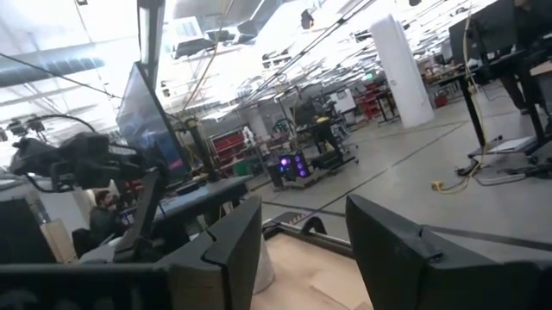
Question: How far is point [414, 15] from where the picture was taken? A rough figure will do.
Answer: about 17 feet

Question: Depth of point [467, 155] from the viewer? A rough figure will do.
Answer: about 10 feet

Question: Find how much deeper point [477, 23] is than point [402, 224] in this image. A rough figure will do.
Answer: about 8 feet

Question: How far is point [8, 121] from me, looking through this camera? A rough figure will do.
Answer: about 12 feet

Question: From the camera, how far is point [288, 27]? A rough figure will do.
Answer: about 17 feet

Question: How distant is point [288, 27] from point [402, 224]? A rough figure will do.
Answer: about 18 feet

